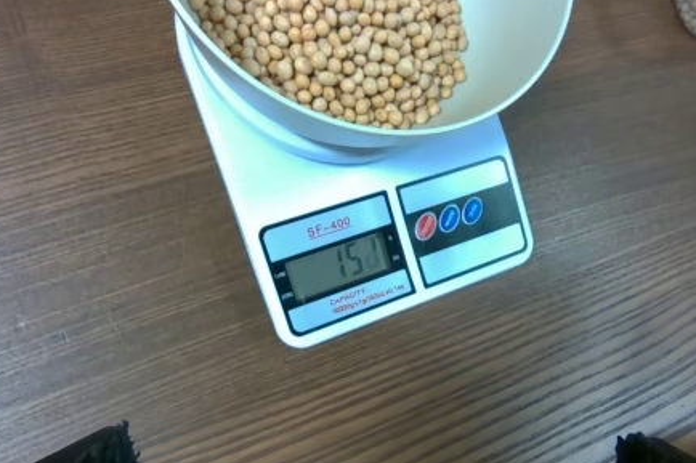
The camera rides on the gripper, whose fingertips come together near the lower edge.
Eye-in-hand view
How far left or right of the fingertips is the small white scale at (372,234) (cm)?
left 0.9

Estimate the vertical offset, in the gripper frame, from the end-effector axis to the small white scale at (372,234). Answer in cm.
down 2.5

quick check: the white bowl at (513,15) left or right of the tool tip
right

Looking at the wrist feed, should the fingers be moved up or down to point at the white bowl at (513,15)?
up

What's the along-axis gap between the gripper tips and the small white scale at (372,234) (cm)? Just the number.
17.4

